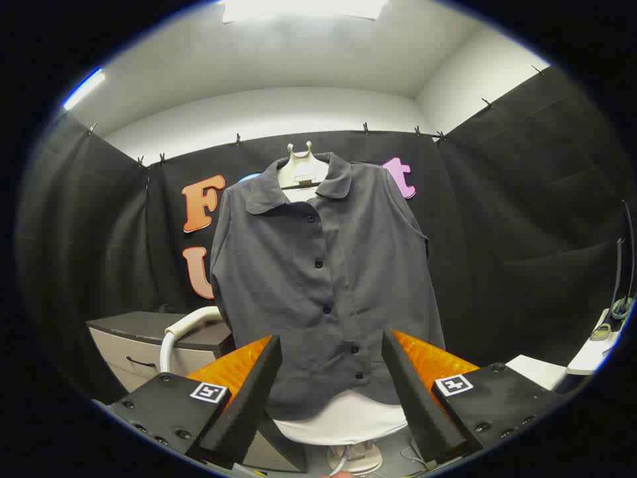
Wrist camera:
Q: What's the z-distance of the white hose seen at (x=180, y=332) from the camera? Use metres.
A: 0.385 metres.
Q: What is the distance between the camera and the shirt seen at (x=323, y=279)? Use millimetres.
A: 405 millimetres.
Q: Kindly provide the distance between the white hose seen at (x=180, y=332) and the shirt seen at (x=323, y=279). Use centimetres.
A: 36.8 centimetres.
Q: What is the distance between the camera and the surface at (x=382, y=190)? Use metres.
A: 0.470 metres.
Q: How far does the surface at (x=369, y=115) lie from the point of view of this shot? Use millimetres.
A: 1502 millimetres.
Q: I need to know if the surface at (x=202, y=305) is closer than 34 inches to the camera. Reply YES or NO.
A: NO.
